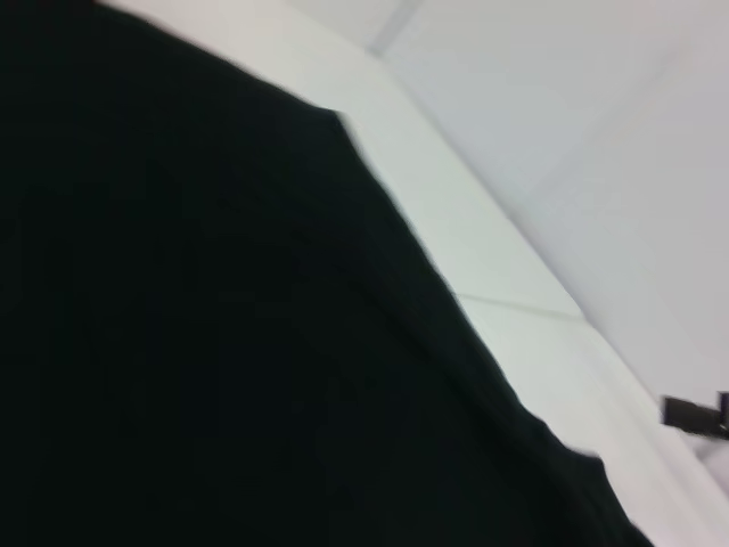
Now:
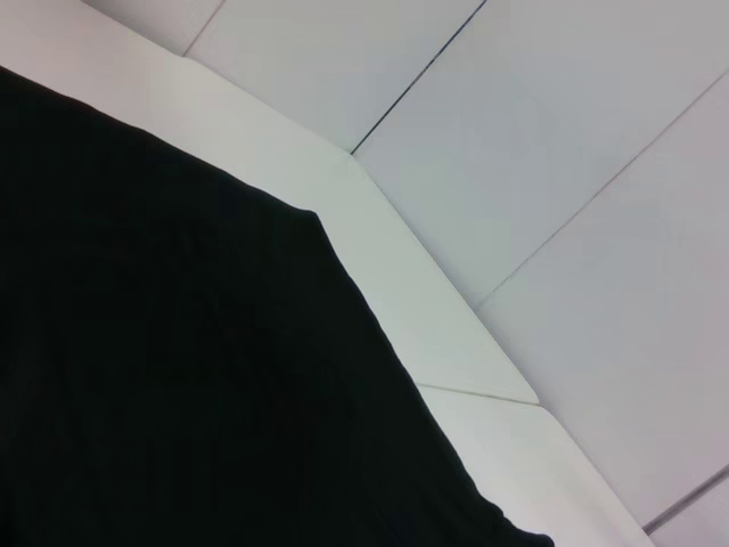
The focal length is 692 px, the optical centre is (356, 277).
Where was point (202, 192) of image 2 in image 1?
[213, 85]
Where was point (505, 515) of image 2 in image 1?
[550, 431]
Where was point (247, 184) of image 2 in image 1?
[264, 80]
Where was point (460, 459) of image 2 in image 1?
[500, 371]
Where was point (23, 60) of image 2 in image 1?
out of view
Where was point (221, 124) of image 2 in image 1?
[235, 17]
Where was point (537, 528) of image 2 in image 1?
[585, 445]
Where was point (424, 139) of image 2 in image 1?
[457, 35]
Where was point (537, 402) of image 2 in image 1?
[580, 316]
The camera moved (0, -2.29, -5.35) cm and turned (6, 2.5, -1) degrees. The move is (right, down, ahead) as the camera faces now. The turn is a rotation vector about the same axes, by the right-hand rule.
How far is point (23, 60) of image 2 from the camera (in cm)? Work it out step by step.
In image 1: out of view, so can't triangulate
Depth: about 60.6 cm
